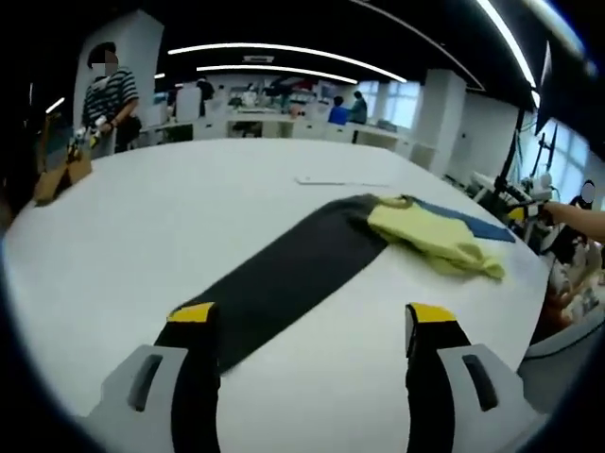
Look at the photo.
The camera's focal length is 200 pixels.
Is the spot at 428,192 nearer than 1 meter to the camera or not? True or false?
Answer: true
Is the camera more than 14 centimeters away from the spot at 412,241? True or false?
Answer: true
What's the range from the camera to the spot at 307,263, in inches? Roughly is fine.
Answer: 10 inches, roughly.
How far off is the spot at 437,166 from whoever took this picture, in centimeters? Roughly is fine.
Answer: The depth is 347 centimeters.
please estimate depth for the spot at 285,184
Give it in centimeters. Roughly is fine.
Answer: Around 49 centimeters.
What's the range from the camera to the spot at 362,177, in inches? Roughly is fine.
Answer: Roughly 24 inches from the viewpoint.
